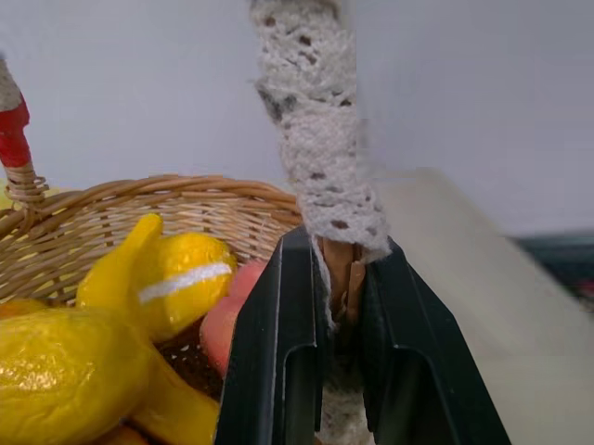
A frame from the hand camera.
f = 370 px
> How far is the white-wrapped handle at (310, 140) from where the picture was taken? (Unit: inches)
2.4 in
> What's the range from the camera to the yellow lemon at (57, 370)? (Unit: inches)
4.7 in
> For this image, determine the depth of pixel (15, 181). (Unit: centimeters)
19.2 cm
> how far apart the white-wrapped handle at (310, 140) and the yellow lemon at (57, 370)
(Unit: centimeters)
11.7 cm
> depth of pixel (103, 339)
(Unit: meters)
0.131 m
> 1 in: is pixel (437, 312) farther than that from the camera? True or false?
true
